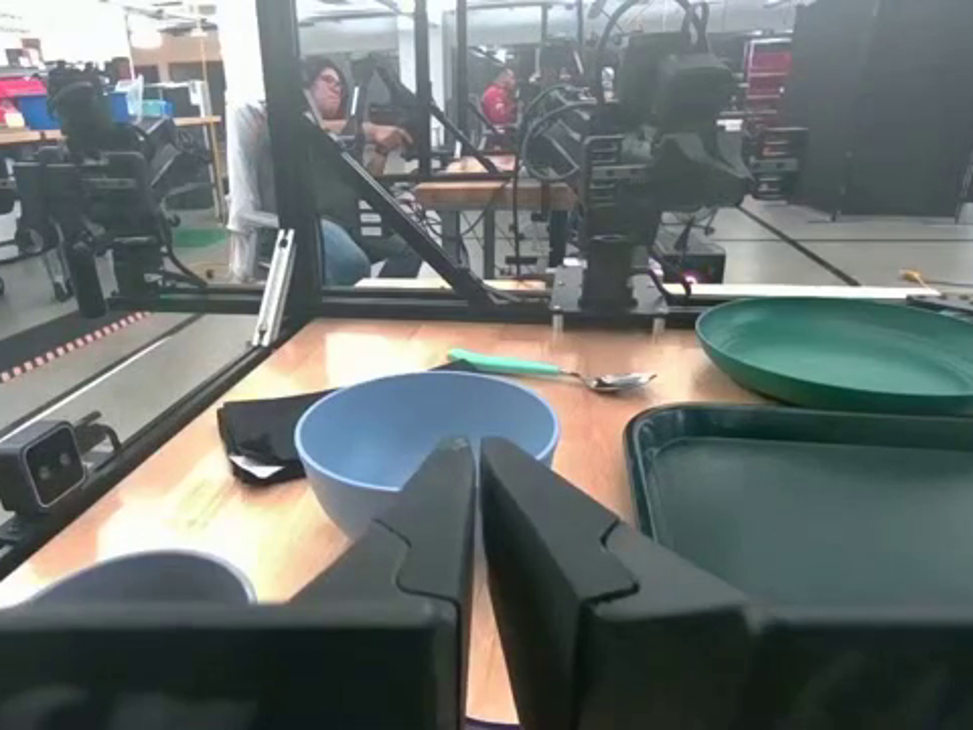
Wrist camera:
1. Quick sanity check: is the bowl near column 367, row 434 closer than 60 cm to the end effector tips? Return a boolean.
true
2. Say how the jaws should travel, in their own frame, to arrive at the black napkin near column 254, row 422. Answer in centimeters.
14.0 to the left, then 16.7 down, then 36.8 forward
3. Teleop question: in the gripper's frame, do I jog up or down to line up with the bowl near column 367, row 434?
down
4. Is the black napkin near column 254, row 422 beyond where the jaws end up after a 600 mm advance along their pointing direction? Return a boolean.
false
